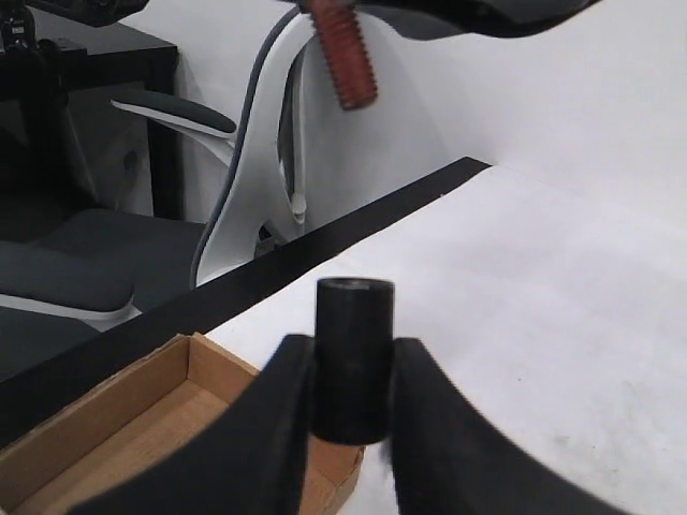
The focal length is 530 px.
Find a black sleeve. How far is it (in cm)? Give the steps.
Pixel: (354, 350)
Edges: (351, 444), (355, 277)
Size in pixels = √((355 − 351)² + (444 − 277)²) = 167 px
True size ≈ 3.3 cm
Depth = focal length × true size ÷ size in pixels = 530 × 3.3 ÷ 167 = 10.5 cm
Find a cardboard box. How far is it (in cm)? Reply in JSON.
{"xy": [103, 413], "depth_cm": 33.7}
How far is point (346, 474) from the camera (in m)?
0.333
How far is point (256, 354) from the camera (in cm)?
42.0
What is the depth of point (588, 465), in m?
0.363
